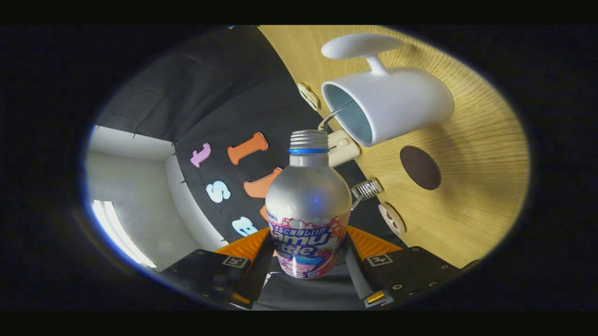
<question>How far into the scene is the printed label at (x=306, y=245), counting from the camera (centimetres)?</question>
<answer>10.0</answer>
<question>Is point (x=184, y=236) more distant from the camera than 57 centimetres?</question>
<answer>Yes</answer>
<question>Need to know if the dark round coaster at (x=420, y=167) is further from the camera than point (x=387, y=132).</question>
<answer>Yes</answer>
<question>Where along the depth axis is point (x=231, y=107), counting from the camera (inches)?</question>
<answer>31.7</answer>
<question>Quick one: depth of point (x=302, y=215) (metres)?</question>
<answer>0.092</answer>
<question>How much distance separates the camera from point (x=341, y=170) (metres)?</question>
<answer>0.787</answer>
